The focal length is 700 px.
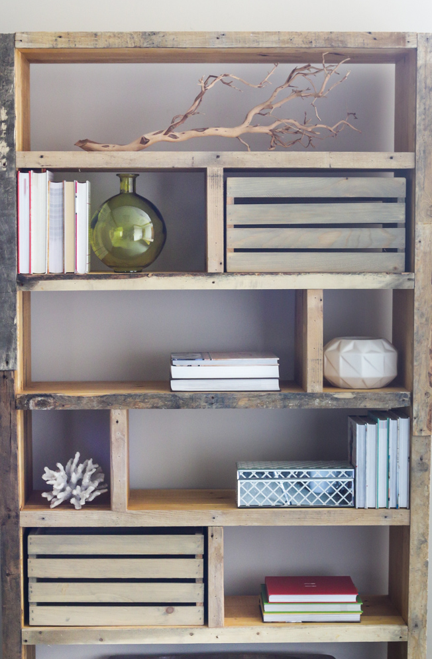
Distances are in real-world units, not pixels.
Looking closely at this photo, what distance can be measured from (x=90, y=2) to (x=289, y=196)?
33.6 inches

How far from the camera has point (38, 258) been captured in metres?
1.84

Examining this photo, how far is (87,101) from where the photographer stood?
2119mm

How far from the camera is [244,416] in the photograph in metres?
2.15

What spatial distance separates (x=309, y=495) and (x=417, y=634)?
48 cm

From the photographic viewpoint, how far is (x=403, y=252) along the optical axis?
1.90 m

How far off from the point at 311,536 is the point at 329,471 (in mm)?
365

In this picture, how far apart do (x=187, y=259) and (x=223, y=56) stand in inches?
22.3

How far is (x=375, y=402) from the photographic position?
1.85 meters

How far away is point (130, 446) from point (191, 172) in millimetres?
843

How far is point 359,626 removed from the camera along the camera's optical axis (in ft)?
6.13

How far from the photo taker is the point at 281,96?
213 cm

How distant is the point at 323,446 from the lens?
216cm

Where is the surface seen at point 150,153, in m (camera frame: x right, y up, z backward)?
(-0.17, 0.45, -1.84)

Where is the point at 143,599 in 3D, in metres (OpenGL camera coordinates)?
(-0.20, -0.73, -1.85)

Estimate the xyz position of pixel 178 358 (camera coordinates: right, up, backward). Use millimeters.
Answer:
(-101, -78, -1883)

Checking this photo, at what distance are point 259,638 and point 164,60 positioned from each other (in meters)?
1.60

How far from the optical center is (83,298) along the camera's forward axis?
2.12 meters
